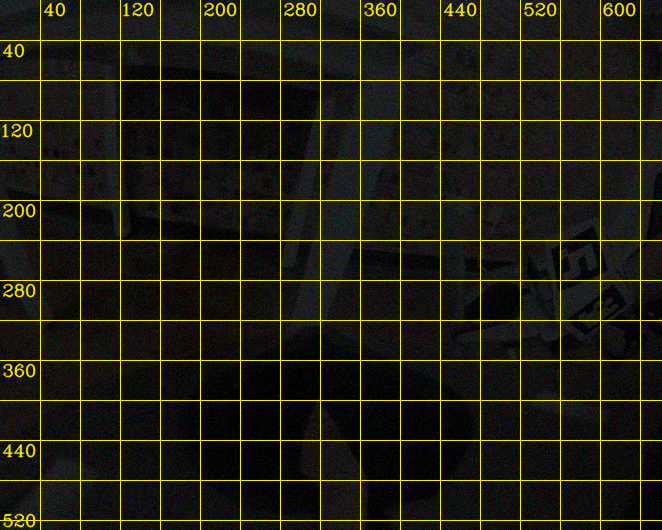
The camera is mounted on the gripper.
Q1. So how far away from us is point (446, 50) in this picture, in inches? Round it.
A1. 25 in.

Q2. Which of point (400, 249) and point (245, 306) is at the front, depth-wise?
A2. Point (245, 306).

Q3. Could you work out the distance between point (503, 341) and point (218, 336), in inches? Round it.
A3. 27 in.

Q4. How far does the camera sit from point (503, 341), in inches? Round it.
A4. 9 in.

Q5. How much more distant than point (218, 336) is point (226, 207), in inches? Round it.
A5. 9 in.

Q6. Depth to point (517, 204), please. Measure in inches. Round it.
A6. 46 in.

